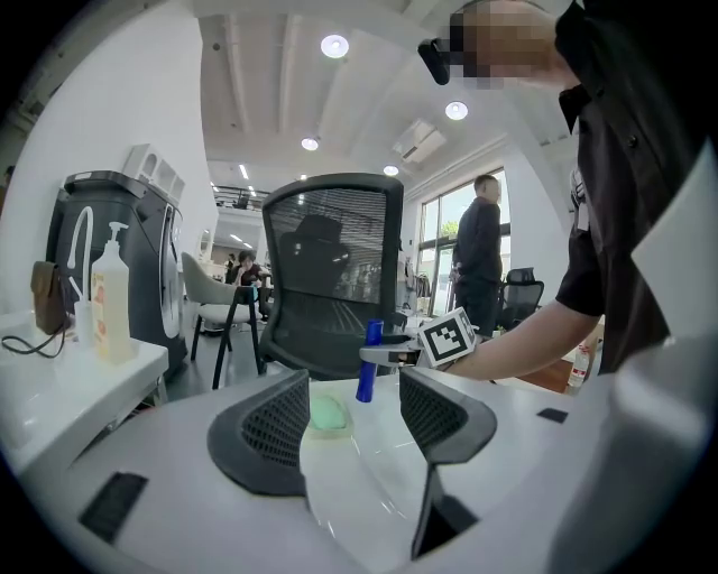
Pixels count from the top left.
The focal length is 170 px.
[request] Could you check if the spot at x=292, y=295 is closer to the camera than 140 cm? Reply YES or NO.
[reply] YES
[request] Tell which is farther away: the spot at x=443, y=340 or the spot at x=427, y=267.
[reply] the spot at x=427, y=267
[request] distance camera the spot at x=430, y=197
Use centimeters.
[reply] about 559 cm
[request] depth of the spot at x=412, y=148
Use centimeters.
[reply] about 371 cm
[request] Work out how far the spot at x=447, y=257 is from the camera's viewpoint. Use centimeters.
[reply] about 494 cm
[request] Work out how far the spot at x=263, y=174 is from the camera's viewpoint. Use centimeters.
[reply] about 510 cm
